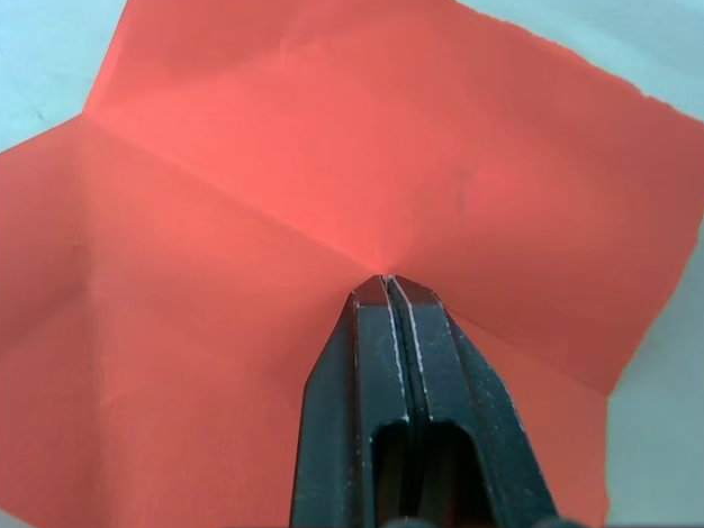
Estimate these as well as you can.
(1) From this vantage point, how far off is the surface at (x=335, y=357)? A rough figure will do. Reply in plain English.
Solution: From the look of it, the surface at (x=335, y=357) is 3 inches from the camera.
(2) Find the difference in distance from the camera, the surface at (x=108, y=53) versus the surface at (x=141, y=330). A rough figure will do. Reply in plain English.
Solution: Subtracting the depth of the surface at (x=141, y=330) from that of the surface at (x=108, y=53) gives 1 inch.
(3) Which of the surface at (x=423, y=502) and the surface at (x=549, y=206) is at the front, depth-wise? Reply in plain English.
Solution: Looking at the surface at (x=423, y=502) and the surface at (x=549, y=206), what sits nearer the lens is the surface at (x=423, y=502).
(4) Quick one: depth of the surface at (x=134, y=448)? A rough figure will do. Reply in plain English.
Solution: In this image, the depth of the surface at (x=134, y=448) is roughly 3 inches.
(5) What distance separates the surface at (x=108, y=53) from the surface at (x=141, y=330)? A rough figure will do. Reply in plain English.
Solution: As the crow flies, the surface at (x=108, y=53) to the surface at (x=141, y=330) is 3 inches.
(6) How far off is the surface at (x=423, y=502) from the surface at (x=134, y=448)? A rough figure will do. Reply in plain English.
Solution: The real-world distance between the surface at (x=134, y=448) and the surface at (x=423, y=502) is approximately 2 inches.
